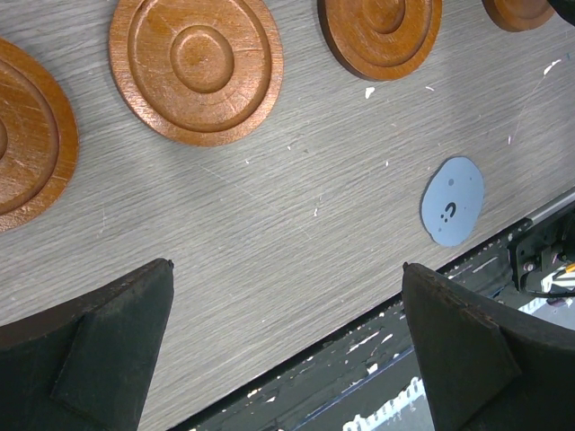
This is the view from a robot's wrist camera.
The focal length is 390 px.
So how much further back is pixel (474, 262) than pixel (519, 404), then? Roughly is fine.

35 cm.

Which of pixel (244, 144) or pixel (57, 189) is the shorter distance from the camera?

Pixel (57, 189).

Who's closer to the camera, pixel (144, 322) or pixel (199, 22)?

Pixel (144, 322).

